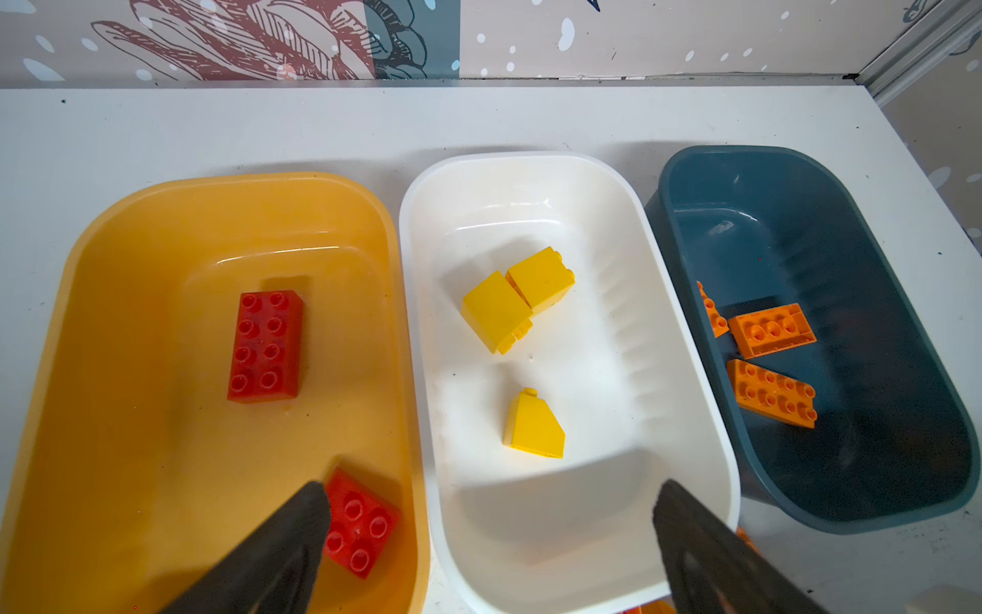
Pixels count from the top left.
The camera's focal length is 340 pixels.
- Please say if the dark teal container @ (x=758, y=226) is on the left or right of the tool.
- Right.
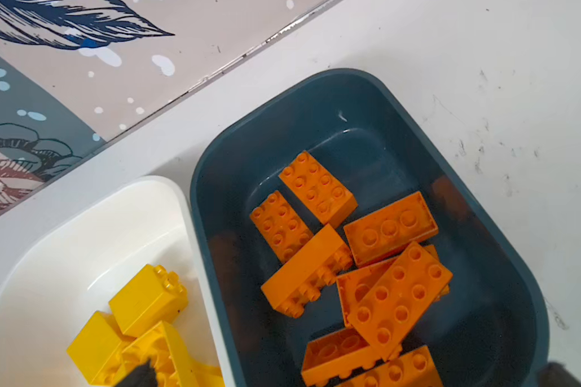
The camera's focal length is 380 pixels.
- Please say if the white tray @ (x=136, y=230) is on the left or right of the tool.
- Left.
